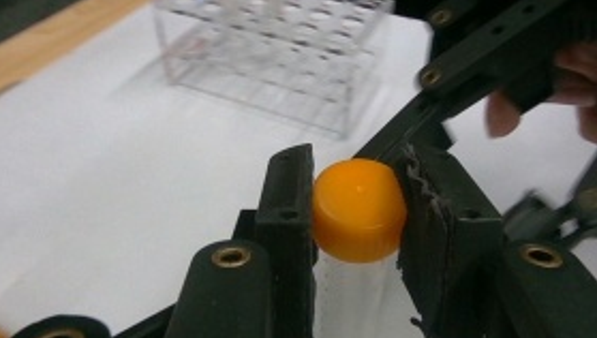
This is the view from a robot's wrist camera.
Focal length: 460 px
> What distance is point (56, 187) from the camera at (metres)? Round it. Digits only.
0.30
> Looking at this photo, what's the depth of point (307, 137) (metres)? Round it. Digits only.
0.34
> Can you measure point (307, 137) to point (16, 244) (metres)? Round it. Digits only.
0.19
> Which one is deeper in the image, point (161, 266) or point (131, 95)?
point (131, 95)
